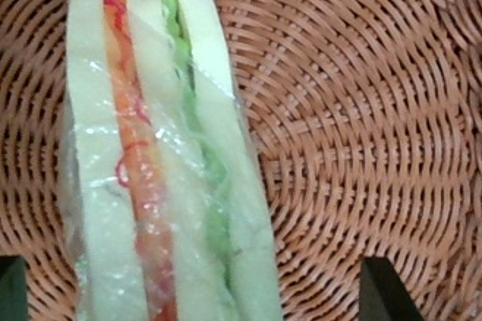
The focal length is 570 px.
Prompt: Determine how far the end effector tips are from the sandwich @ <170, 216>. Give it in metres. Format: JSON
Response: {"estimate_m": 0.030}

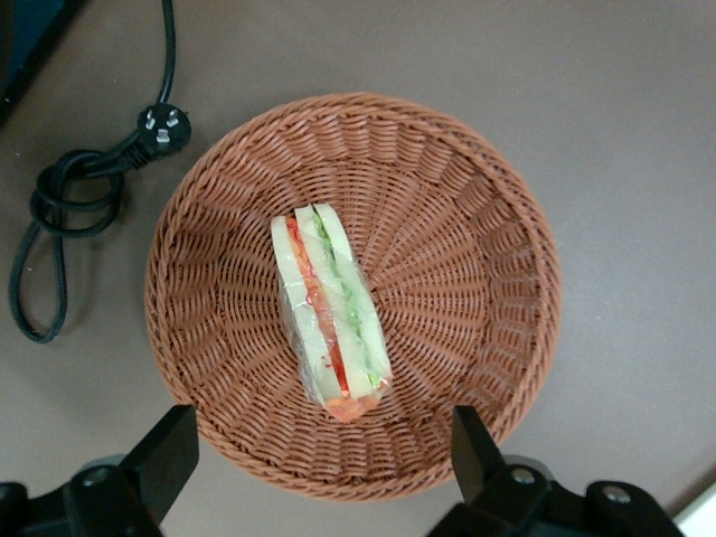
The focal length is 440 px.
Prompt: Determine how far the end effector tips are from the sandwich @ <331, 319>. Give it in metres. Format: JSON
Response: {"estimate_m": 0.099}

